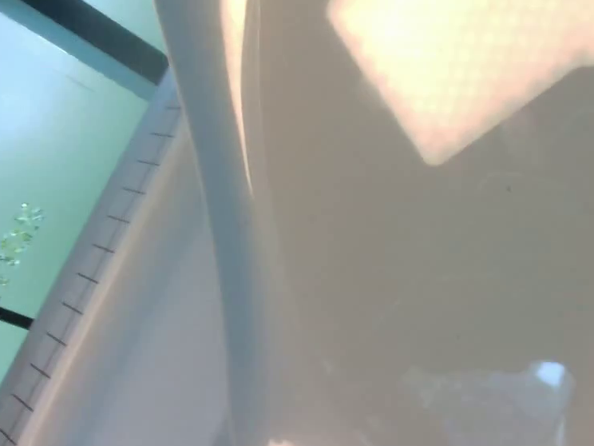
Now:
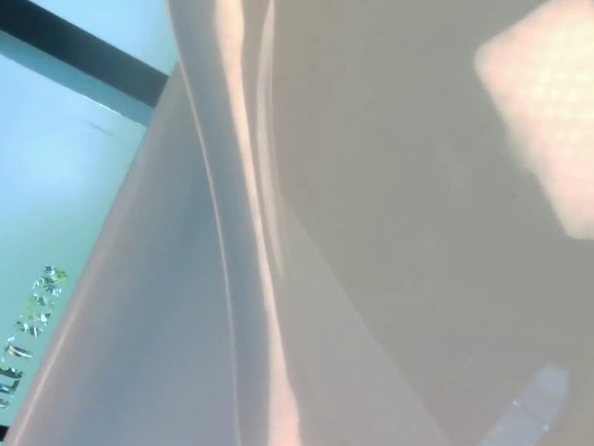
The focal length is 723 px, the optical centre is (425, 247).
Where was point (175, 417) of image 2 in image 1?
[195, 287]
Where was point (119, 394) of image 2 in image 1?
[164, 267]
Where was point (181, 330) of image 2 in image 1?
[203, 232]
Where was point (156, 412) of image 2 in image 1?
[184, 282]
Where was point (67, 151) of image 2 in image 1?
[47, 100]
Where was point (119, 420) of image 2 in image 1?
[162, 283]
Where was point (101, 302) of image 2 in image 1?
[157, 209]
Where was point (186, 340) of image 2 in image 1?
[205, 239]
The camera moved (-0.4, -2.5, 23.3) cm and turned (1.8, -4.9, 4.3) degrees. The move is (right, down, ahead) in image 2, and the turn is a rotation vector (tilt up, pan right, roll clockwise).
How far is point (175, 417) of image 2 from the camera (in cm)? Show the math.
Match in image 1: (195, 287)
Lens distortion: small
Without the rotation = (195, 287) rotated by (-1.8, 4.9, -4.3) degrees = (265, 323)
Shift in y = 323 − 417 = -94 px
Pixels from centre = 323 − 247 = 76 px
Depth = (focal length × move down − pixels from centre × move ahead) / shift = (723 × (-2.5) − 76 × 23.3) / (-94) = (-1807.5 − 1770.8) / (-94) = -3578.3 / (-94) = 38.1 cm
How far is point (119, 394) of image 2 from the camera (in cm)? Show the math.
Match in image 1: (164, 267)
Lens distortion: small
Without the rotation = (164, 267) rotated by (-1.8, 4.9, -4.3) degrees = (235, 306)
Shift in x = 235 − 119 = 116 px
Pixels from centre = 235 − 425 = -190 px
Depth = (focal length × move right − pixels from centre × move ahead) / shift = (723 × (-0.4) − (-190) × 23.3) / 116 = (-289.2 − (-4427)) / 116 = 4137.8 / 116 = 35.7 cm
